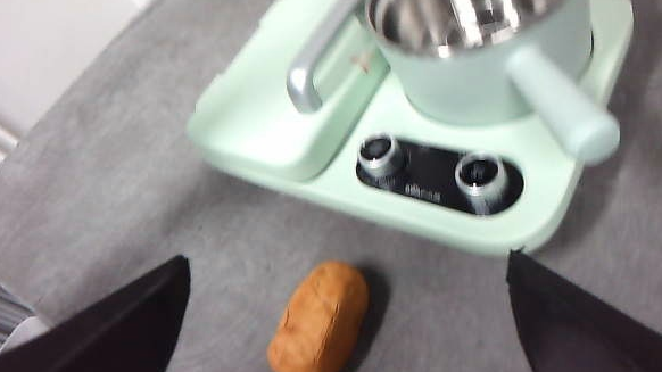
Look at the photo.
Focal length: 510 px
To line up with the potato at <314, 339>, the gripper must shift left.
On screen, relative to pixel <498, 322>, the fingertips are higher.
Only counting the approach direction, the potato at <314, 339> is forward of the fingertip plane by 180 millimeters.
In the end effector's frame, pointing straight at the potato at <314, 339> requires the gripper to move down.
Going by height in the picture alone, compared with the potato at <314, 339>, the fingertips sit higher.
